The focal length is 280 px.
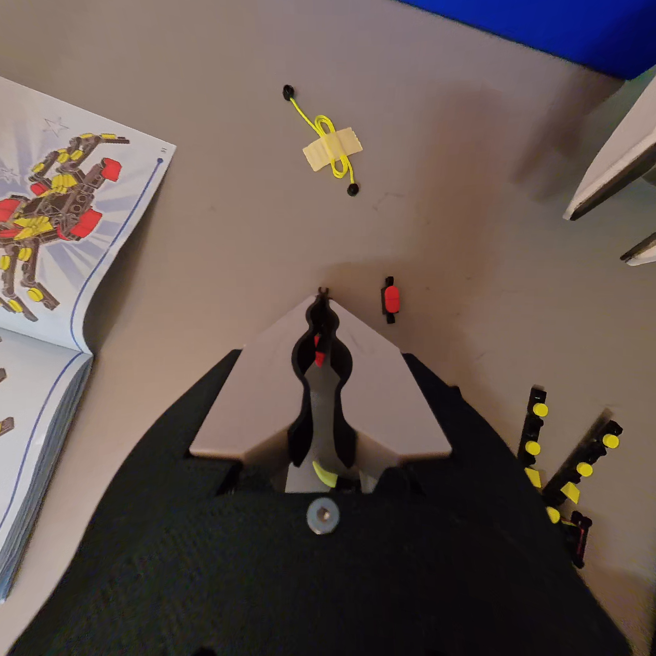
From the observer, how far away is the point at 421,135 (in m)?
0.176

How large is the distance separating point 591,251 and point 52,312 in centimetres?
32.0

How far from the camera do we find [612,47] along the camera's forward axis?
0.174 metres

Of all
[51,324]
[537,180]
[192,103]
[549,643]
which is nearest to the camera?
[549,643]

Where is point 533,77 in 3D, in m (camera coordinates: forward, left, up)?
(0.185, -0.138, 0.169)

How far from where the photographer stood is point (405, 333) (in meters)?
0.171

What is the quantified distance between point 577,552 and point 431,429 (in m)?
0.181

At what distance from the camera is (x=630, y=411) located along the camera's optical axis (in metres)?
0.187

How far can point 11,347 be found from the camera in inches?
5.48

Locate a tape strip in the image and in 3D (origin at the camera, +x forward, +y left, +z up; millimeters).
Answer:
(331, 147), at (166, -2, 109)

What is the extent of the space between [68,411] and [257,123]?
192 mm

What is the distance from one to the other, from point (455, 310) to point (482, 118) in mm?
128

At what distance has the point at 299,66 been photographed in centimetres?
16.8

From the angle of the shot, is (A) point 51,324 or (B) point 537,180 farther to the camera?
(B) point 537,180

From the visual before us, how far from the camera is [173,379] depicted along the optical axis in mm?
155

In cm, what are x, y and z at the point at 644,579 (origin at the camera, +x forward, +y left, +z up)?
(18.4, -21.2, -16.8)

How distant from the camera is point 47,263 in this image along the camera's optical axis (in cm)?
13.3

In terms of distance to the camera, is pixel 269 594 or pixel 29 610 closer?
pixel 269 594

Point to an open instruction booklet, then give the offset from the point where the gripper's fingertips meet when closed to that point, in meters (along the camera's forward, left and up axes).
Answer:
(71, 248), offset (-0.016, 0.128, 0.025)
